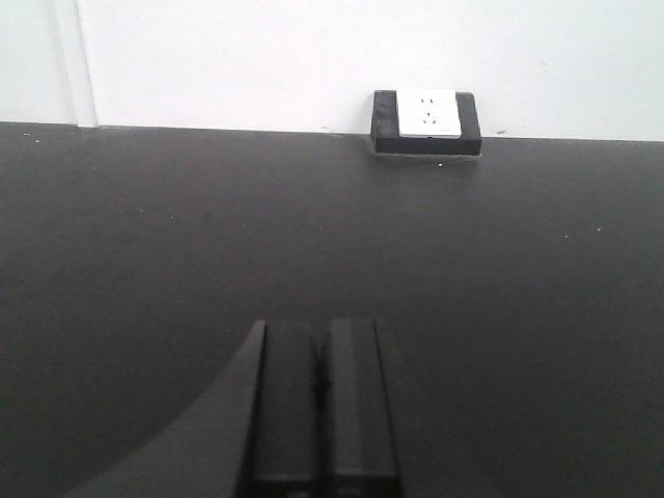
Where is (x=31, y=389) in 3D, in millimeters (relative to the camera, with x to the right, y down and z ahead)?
(-176, 100, 316)

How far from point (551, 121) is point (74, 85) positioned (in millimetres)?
721

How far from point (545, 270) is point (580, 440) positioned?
191 millimetres

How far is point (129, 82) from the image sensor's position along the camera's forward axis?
0.764 m

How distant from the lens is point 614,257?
0.481 m

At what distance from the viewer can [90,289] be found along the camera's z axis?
0.410 m

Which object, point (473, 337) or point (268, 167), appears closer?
point (473, 337)

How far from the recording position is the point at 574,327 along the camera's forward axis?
1.267 feet

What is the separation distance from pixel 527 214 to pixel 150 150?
1.600ft

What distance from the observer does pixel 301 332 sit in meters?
0.109

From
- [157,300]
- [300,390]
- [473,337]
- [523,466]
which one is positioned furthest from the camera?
[157,300]

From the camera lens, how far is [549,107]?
0.786m

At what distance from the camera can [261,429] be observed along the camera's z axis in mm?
84

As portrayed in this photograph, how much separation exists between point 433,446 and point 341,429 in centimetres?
1.4

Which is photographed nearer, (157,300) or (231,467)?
(231,467)

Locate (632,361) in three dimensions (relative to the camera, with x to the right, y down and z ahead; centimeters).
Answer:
(21.5, 9.3, 35.4)

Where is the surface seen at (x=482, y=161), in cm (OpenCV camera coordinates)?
(22.5, -9.0, 70.4)

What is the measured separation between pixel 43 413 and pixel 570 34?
2.559 feet

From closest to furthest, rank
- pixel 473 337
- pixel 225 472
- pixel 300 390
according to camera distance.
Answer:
pixel 225 472 < pixel 300 390 < pixel 473 337

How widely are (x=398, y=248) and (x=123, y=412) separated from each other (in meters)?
0.279

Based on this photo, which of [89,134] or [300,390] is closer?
[300,390]

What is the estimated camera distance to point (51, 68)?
0.748m

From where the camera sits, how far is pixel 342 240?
1.633 feet
